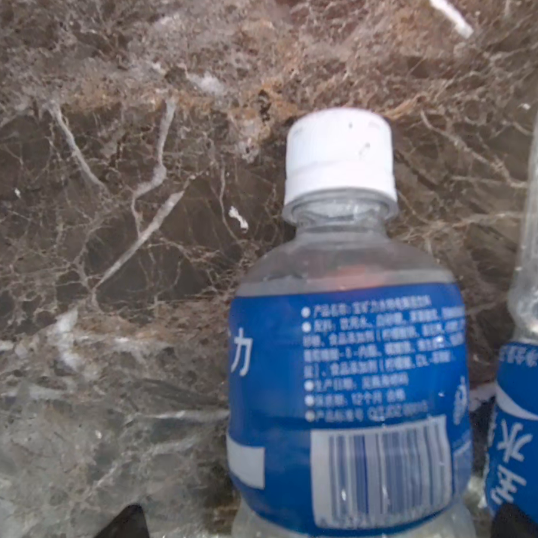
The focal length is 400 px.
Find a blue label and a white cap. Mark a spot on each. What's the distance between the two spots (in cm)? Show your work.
Blue label: at (348, 389), depth ≈ 8.1 cm
White cap: at (340, 152), depth ≈ 10.2 cm
Difference in the image plane ≈ 5.1 cm
Depth difference = 10.2 − 8.1 = 2.1 cm
Total distance = √(difference in the image plane² + depth difference²) = √(5.1² + 2.1²) = 5.5 cm
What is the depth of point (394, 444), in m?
0.08
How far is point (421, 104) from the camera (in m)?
0.15
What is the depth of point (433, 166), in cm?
14.7
